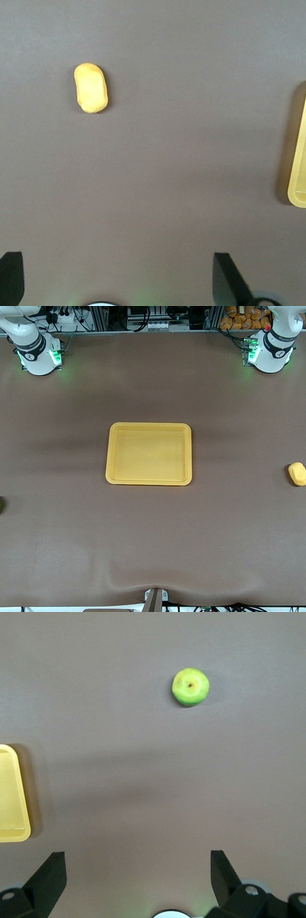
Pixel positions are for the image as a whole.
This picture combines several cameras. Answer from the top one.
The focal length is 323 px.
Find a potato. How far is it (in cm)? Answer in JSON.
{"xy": [91, 87], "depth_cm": 59.0}
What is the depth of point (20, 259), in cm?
15.0
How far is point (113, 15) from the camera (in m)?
0.610
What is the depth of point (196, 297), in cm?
73.9
